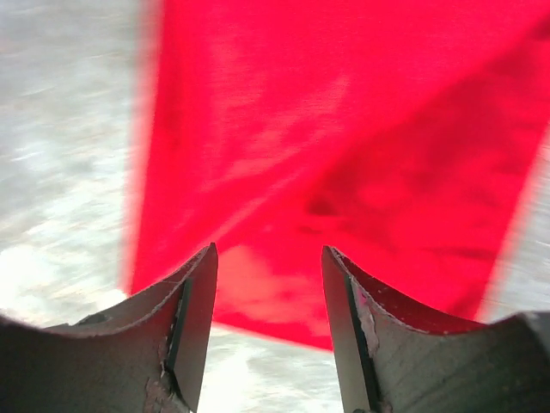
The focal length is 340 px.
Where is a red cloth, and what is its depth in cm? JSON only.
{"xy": [373, 129], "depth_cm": 19.9}
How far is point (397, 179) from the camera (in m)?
0.21
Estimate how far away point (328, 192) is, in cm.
21.1
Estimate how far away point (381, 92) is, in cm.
19.4
